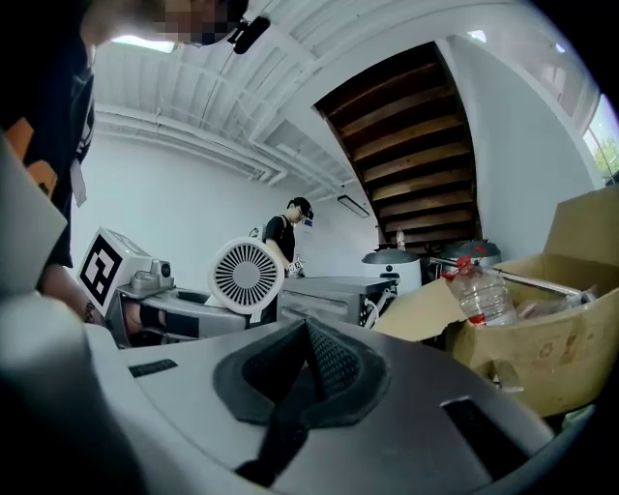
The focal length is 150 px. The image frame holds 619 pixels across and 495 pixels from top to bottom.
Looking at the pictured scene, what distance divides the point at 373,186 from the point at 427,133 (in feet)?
2.735

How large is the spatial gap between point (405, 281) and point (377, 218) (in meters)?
1.099

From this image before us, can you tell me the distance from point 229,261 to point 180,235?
6.230 ft

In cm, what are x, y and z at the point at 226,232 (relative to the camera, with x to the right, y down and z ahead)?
(-107.6, -16.5, 176.3)

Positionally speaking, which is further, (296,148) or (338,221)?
(338,221)

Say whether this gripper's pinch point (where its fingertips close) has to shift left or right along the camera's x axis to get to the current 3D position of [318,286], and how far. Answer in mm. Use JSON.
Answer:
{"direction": "right", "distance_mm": 48}

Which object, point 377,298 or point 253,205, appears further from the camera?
point 253,205

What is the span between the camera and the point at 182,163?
4.452ft

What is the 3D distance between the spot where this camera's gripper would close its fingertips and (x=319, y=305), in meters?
0.525

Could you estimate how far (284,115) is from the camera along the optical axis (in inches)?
44.62

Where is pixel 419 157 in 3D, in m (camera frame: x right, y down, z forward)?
(1.087, -0.870, 1.112)

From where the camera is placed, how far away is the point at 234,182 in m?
1.846

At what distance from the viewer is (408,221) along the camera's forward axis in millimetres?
1723

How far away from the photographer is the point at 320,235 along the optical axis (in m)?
2.916

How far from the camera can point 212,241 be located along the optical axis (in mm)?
1635

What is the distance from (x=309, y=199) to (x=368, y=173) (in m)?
1.456

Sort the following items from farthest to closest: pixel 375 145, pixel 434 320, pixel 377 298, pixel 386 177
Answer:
pixel 386 177
pixel 375 145
pixel 377 298
pixel 434 320

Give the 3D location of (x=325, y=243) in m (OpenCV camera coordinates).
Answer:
(0.336, -0.040, 2.992)

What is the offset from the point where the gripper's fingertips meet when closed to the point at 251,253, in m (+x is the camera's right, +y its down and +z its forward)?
(-0.050, -0.044, 0.034)

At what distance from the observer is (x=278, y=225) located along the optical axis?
129.9cm

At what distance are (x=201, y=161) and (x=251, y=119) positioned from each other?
2.843 feet

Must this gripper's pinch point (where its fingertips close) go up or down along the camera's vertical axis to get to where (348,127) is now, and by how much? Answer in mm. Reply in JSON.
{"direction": "up", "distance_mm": 1250}

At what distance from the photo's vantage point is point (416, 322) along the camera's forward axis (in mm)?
291

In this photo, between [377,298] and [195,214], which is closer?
[377,298]

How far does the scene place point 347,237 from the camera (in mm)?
3521

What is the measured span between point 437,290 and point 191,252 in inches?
83.71

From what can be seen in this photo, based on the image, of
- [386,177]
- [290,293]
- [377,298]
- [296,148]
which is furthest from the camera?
[296,148]
